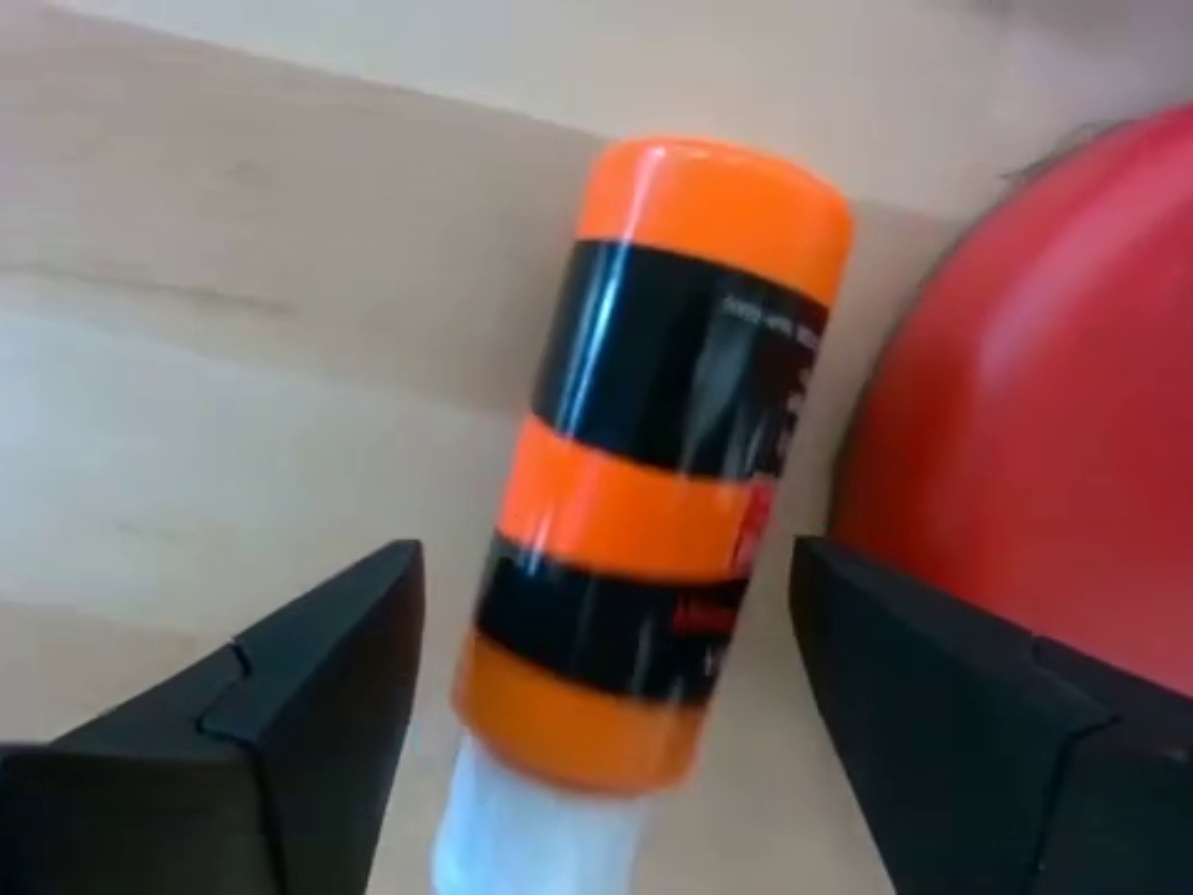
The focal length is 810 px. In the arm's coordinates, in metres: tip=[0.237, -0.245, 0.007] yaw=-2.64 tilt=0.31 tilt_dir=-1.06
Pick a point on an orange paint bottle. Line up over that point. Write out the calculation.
Orange paint bottle: pixel (659, 448)
Where the gripper would land: (628, 578)
Offset right in the image ≈ 0.002 m
Offset up in the image ≈ 0.018 m
Image right, in the arm's axes = (cos(yaw), sin(yaw)) = (cos(-2.64), sin(-2.64)) = (-0.877, -0.481)
Image up, in the arm's axes = (-sin(yaw), cos(yaw)) = (0.481, -0.877)
Move = offset right × image right + offset up × image up = 0.002 × (-0.877, -0.481) + 0.018 × (0.481, -0.877) = (0.007, -0.017) m
New position = tip + move = (0.237, -0.245) + (0.007, -0.017) = (0.244, -0.262) m
Distance to move = √(0.007² + (-0.017)²) = 0.018 m
Lined up to begin with (within 0.02 m)? 0.018 < 0.02, so yes
